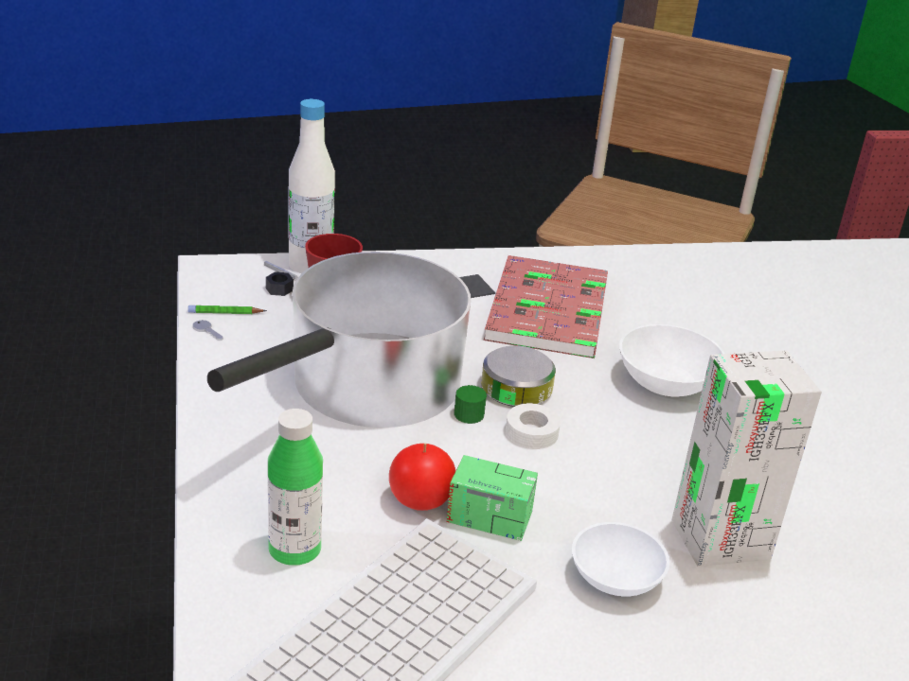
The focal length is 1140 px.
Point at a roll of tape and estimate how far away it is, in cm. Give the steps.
Pixel: (529, 433)
Opposite edges: (506, 426), (559, 426)
Size in the image = 559 − 506 = 53 px
Actual size ≈ 5.9 cm
Depth = focal length × actual size ÷ size in the image = 1140 × 5.9 ÷ 53 = 126.9 cm
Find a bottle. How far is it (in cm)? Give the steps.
Pixel: (294, 491)
Opposite edges: (268, 487), (322, 487)
Size in the image = 322 − 268 = 54 px
Actual size ≈ 4.8 cm
Depth = focal length × actual size ÷ size in the image = 1140 × 4.8 ÷ 54 = 101.3 cm
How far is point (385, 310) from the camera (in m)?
1.402
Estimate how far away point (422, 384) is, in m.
1.245
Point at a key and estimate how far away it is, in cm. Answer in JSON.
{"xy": [206, 328], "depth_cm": 139.8}
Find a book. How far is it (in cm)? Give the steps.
Pixel: (547, 306)
Opposite edges: (494, 298), (601, 314)
Size in the image = √((601 − 494)² + (314 − 298)²) = 108 px
Actual size ≈ 14.0 cm
Depth = focal length × actual size ÷ size in the image = 1140 × 14.0 ÷ 108 = 147.8 cm
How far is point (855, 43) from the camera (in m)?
5.139
